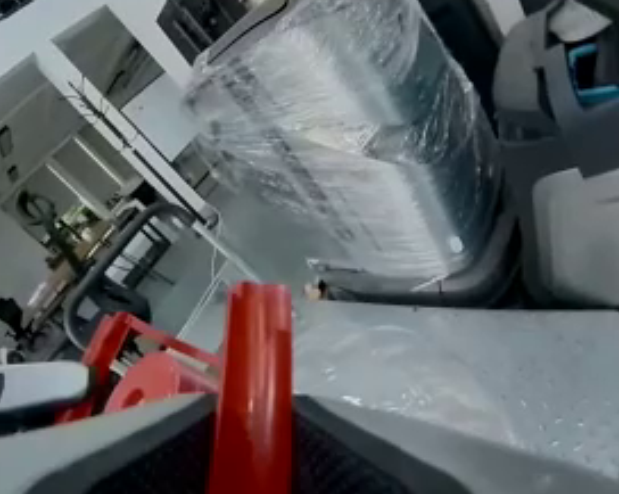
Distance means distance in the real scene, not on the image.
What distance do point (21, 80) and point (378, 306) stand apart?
4.283 m

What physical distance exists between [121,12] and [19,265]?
4.431 meters

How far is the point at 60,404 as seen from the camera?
164 mm

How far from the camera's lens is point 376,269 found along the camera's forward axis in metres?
1.074

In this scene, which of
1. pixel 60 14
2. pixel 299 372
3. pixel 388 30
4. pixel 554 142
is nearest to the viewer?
pixel 554 142

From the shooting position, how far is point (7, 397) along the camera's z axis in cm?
15.3

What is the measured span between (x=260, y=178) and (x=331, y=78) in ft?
1.376

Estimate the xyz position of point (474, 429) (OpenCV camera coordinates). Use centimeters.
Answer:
(37.5, 40.5, 70.7)

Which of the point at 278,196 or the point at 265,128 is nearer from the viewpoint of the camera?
the point at 265,128

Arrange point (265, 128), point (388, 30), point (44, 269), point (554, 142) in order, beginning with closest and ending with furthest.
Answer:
point (554, 142)
point (388, 30)
point (265, 128)
point (44, 269)

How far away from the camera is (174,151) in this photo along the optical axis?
3812 mm

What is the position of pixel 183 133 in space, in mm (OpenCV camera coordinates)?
(-1520, -1392, 3876)

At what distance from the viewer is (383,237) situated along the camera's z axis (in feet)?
3.121

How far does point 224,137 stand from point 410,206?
54.9 centimetres

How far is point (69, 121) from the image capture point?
16.667 ft

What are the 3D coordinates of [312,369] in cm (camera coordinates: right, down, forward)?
(1.6, 39.3, 108.2)

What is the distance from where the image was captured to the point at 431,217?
863 millimetres

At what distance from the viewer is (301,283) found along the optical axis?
172.8 centimetres

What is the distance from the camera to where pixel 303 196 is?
0.977m

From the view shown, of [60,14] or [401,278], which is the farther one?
[60,14]

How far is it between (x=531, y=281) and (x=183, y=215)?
1.030 meters

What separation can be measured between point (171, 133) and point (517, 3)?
3.651 metres

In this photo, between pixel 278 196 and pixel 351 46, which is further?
pixel 278 196
